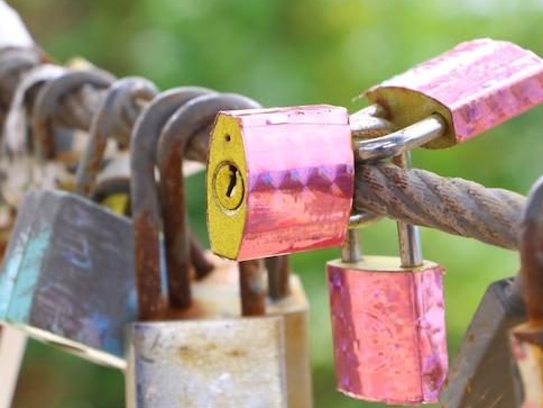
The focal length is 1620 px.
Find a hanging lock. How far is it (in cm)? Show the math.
Pixel: (387, 319)
Edge pixels: (380, 121), (394, 402)
Span in pixels = sqrt((394 - 380)**2 + (402 - 121)**2) = 281 px
Real span ~ 5.1 cm
Distance from the camera = focal length * real span / span in pixels = 1620 * 5.1 / 281 = 29.4 cm
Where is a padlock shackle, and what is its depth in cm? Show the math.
Pixel: (149, 197)
Edge pixels: (140, 320), (160, 93)
Span in pixels = sqrt((160 - 140)**2 + (320 - 93)**2) = 228 px
Real span ~ 4.5 cm
Distance from the camera = focal length * real span / span in pixels = 1620 * 4.5 / 228 = 32.0 cm
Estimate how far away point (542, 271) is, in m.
0.224
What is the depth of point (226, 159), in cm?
25.2
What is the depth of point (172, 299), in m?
0.339
